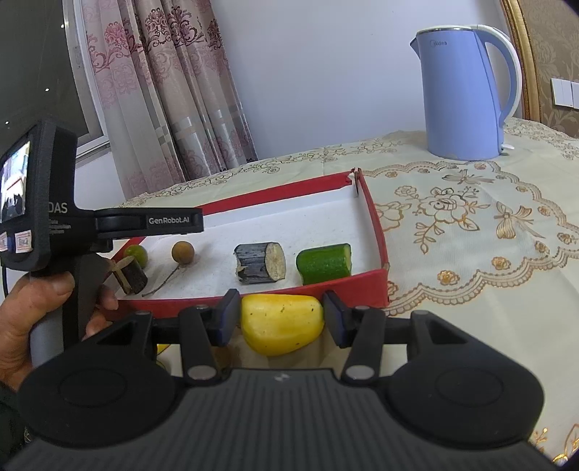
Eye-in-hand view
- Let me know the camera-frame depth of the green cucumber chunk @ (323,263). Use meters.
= 0.186
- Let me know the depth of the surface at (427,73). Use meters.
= 0.352
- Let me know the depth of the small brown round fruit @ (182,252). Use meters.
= 0.293
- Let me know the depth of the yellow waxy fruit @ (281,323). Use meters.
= 0.119
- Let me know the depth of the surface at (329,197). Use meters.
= 0.330
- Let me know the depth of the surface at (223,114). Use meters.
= 1.088
